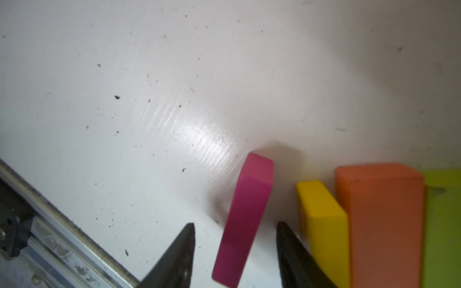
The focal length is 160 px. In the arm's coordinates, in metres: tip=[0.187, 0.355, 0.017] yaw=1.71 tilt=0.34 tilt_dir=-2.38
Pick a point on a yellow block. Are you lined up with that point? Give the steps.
Yellow block: pixel (322, 225)
Where the gripper would land: (235, 233)
Gap right in the image ≈ 0.041 m
Gap up in the image ≈ 0.023 m
Image right, in the arm's axes = (cos(yaw), sin(yaw)) = (cos(1.71), sin(1.71)) = (-0.139, 0.990)
Image up, in the arm's axes = (-sin(yaw), cos(yaw)) = (-0.990, -0.139)
Move = gap right × image right + gap up × image up = 0.041 × (-0.139, 0.990) + 0.023 × (-0.990, -0.139) = (-0.028, 0.037) m
Goal = tip + move = (0.187, 0.355) + (-0.028, 0.037) = (0.159, 0.392) m
Distance to move = √((-0.028)² + 0.037²) = 0.046 m
Lined up (within 0.02 m)? 0.046 ≥ 0.02, so no
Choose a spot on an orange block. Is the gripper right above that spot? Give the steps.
Orange block: pixel (382, 219)
Where the gripper would land: (235, 233)
Gap right in the image ≈ 0.070 m
Gap up in the image ≈ 0.022 m
Image right, in the arm's axes = (cos(yaw), sin(yaw)) = (cos(1.71), sin(1.71)) = (-0.139, 0.990)
Image up, in the arm's axes = (-sin(yaw), cos(yaw)) = (-0.990, -0.139)
Move = gap right × image right + gap up × image up = 0.070 × (-0.139, 0.990) + 0.022 × (-0.990, -0.139) = (-0.032, 0.066) m
Goal = tip + move = (0.187, 0.355) + (-0.032, 0.066) = (0.155, 0.421) m
Distance to move = √((-0.032)² + 0.066²) = 0.073 m
Lined up (within 0.02 m)? 0.073 ≥ 0.02, so no
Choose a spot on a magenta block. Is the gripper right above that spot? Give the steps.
Magenta block: pixel (249, 211)
Where the gripper would land: (235, 233)
Gap right in the image ≈ 0.009 m
Gap up in the image ≈ 0.024 m
Image right, in the arm's axes = (cos(yaw), sin(yaw)) = (cos(1.71), sin(1.71)) = (-0.139, 0.990)
Image up, in the arm's axes = (-sin(yaw), cos(yaw)) = (-0.990, -0.139)
Move = gap right × image right + gap up × image up = 0.009 × (-0.139, 0.990) + 0.024 × (-0.990, -0.139) = (-0.025, 0.006) m
Goal = tip + move = (0.187, 0.355) + (-0.025, 0.006) = (0.162, 0.361) m
Distance to move = √((-0.025)² + 0.006²) = 0.026 m
Lined up (within 0.02 m)? 0.026 ≥ 0.02, so no
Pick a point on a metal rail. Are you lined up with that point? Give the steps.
Metal rail: pixel (49, 237)
Where the gripper would land: (235, 233)
Gap right in the image ≈ -0.179 m
Gap up in the image ≈ -0.044 m
Image right, in the arm's axes = (cos(yaw), sin(yaw)) = (cos(1.71), sin(1.71)) = (-0.139, 0.990)
Image up, in the arm's axes = (-sin(yaw), cos(yaw)) = (-0.990, -0.139)
Move = gap right × image right + gap up × image up = -0.179 × (-0.139, 0.990) + (-0.044) × (-0.990, -0.139) = (0.068, -0.171) m
Goal = tip + move = (0.187, 0.355) + (0.068, -0.171) = (0.255, 0.184) m
Distance to move = √(0.068² + (-0.171)²) = 0.184 m
Lined up (within 0.02 m)? 0.184 ≥ 0.02, so no
